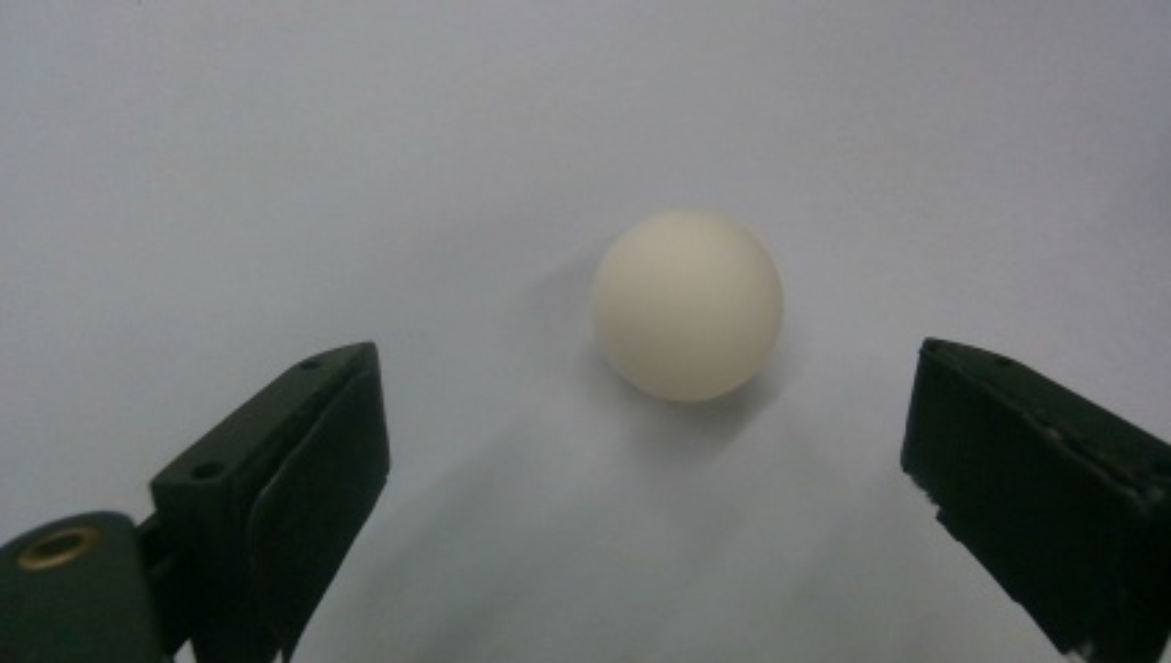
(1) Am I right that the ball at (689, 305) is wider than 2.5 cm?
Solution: yes
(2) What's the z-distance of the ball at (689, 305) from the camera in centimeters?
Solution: 10.8
